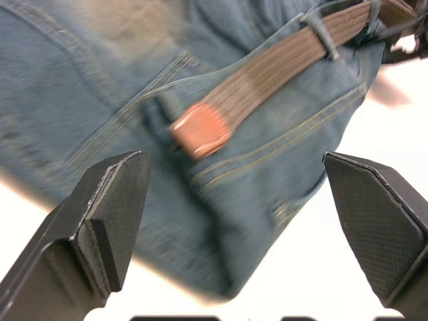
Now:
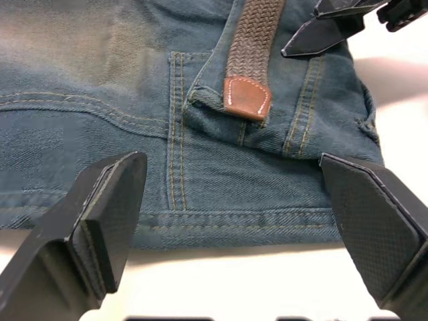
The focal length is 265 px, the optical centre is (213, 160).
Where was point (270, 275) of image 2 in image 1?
[297, 250]
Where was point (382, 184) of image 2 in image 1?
on the gripper
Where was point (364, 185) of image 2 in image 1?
on the gripper
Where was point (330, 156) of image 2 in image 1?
on the gripper
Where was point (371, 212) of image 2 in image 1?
on the gripper
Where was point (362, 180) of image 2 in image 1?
on the gripper
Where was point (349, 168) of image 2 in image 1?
on the gripper
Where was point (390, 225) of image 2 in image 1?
on the gripper
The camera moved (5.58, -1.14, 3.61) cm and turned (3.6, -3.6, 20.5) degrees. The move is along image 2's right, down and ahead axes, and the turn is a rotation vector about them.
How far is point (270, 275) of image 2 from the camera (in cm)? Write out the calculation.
In image 1: (297, 250)
Lens distortion: small
Without the rotation = (297, 250) rotated by (-3.6, 3.6, -20.5) degrees = (348, 231)
Parallax in x = 348 - 270 = 78 px
Pixels from centre = 348 - 213 = 135 px
Depth = (focal length * move right - pixels from centre * move ahead) / parallax = (265 * 5.58 - 135 * 3.61) / 78 = (1478.7 - 487.35) / 78 = 991.35 / 78 = 12.7 cm
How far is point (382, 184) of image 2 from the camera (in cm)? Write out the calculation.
In image 1: it moves with the camera, so can't triangulate
Depth: about 7.0 cm
